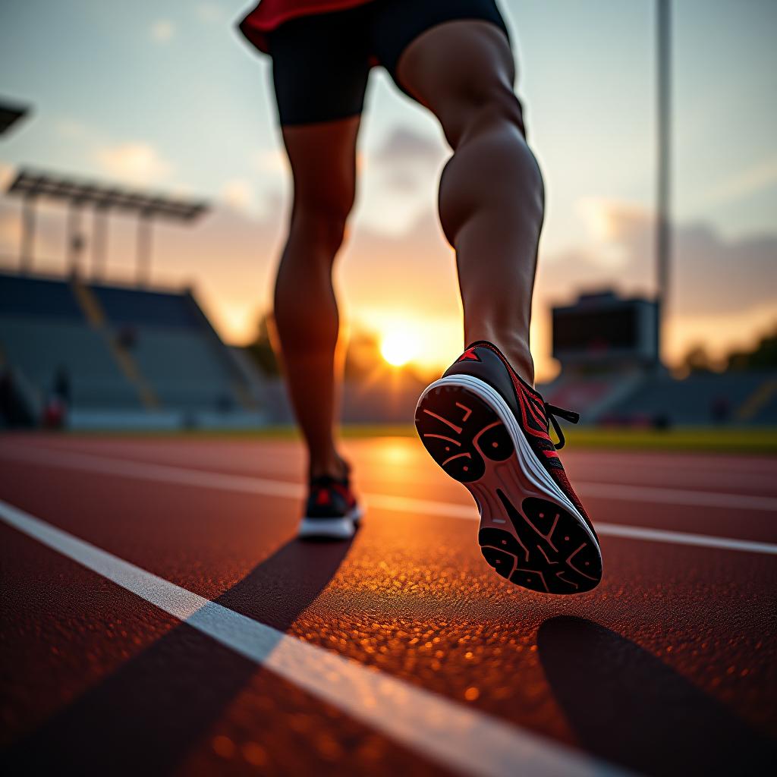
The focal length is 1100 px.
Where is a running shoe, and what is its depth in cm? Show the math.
Position in the image: (511, 471)
Endpoints: (455, 361), (572, 592)
Apparent size = √((572 - 455)² + (592 - 361)²) = 259 px
Physical size ≈ 26.4 cm
Distance = focal length × physical size / apparent size = 1100 × 26.4 / 259 = 112.1 cm
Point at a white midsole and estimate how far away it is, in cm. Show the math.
Position in the image: (517, 441)
Endpoints: (457, 376), (598, 544)
Apparent size = √((598 - 457)² + (544 - 376)²) = 219 px
Physical size ≈ 22.2 cm
Distance = focal length × physical size / apparent size = 1100 × 22.2 / 219 = 111.5 cm
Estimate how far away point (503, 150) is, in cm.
132.4
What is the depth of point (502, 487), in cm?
112.0
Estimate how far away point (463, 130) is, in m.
1.37
